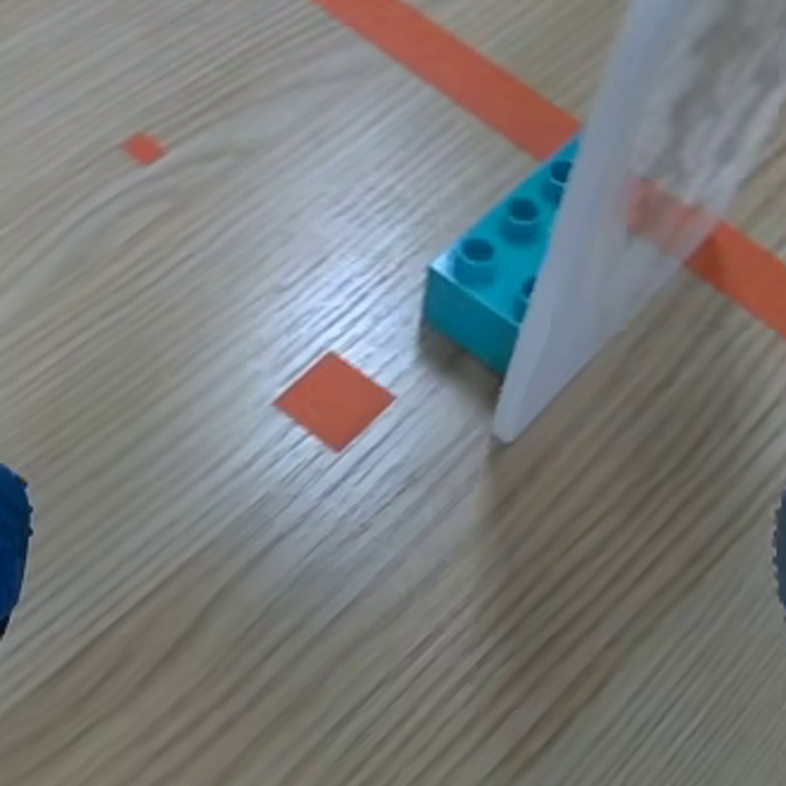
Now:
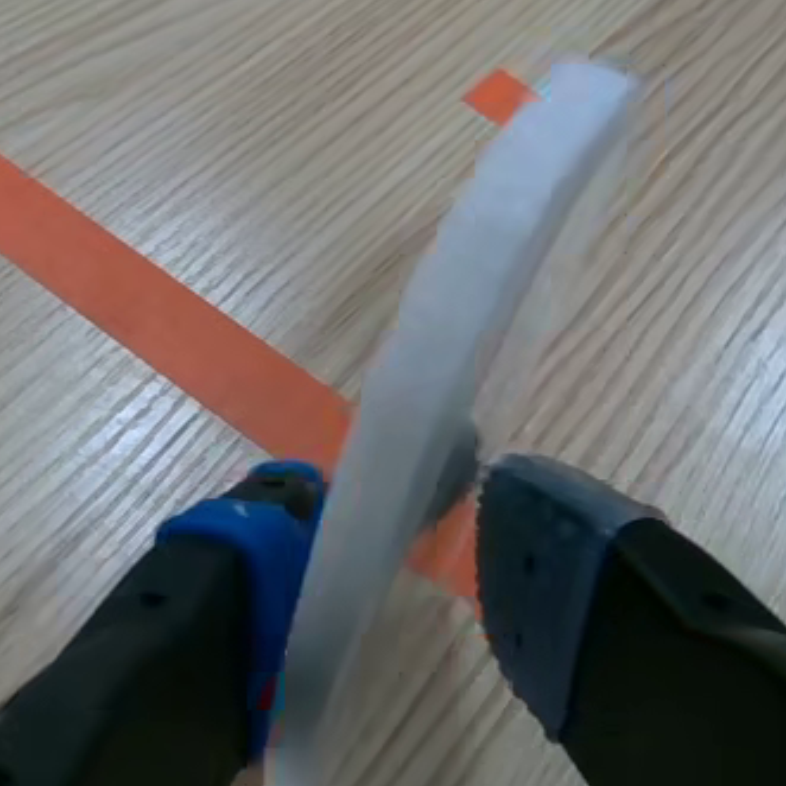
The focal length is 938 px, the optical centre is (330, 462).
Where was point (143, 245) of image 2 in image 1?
[548, 91]
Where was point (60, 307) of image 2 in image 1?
[491, 134]
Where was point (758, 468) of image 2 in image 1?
out of view
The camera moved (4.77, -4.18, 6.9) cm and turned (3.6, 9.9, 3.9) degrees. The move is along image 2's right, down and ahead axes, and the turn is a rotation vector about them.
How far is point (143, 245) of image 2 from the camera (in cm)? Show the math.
In image 1: (548, 91)
Lens distortion: small
With the camera's turn undone = (548, 91) rotated by (-3.6, -9.9, -3.9) degrees = (357, 157)
Parallax in x = 357 - 143 = 214 px
Pixels from centre = 357 - 330 = 27 px
Depth = (focal length · move right - pixels from centre · move ahead) / parallax = (938 · 4.77 - 27 · 6.9) / 214 = (4474.26 - 186.3) / 214 = 4287.96 / 214 = 20.0 cm
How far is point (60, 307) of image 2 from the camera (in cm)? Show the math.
In image 1: (491, 134)
Lens distortion: small
With the camera's turn undone = (491, 134) rotated by (-3.6, -9.9, -3.9) degrees = (306, 198)
Parallax in x = 306 - 60 = 246 px
Pixels from centre = 306 - 330 = -24 px
Depth = (focal length · move right - pixels from centre · move ahead) / parallax = (938 · 4.77 - (-24) · 6.9) / 246 = (4474.26 - (-165.6)) / 246 = 4639.86 / 246 = 18.9 cm
